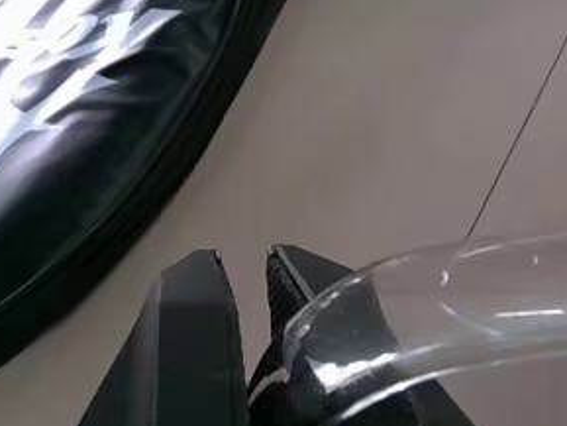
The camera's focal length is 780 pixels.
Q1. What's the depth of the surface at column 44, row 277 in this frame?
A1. 22.3 cm.

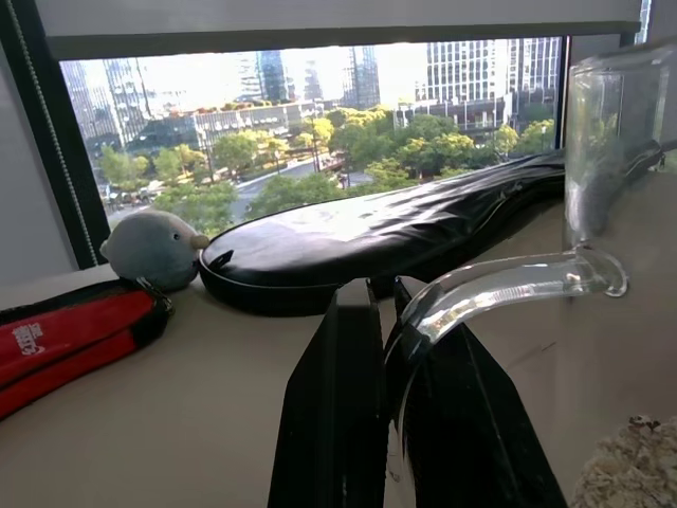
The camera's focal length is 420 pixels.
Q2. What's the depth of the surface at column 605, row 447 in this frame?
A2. 11.6 cm.

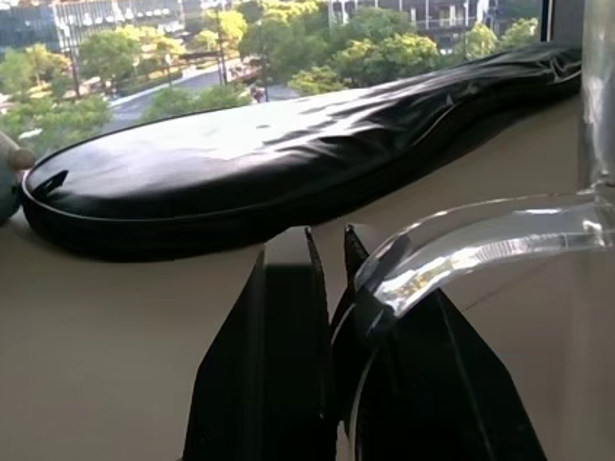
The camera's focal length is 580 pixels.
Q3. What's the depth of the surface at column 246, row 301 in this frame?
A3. 7.5 cm.

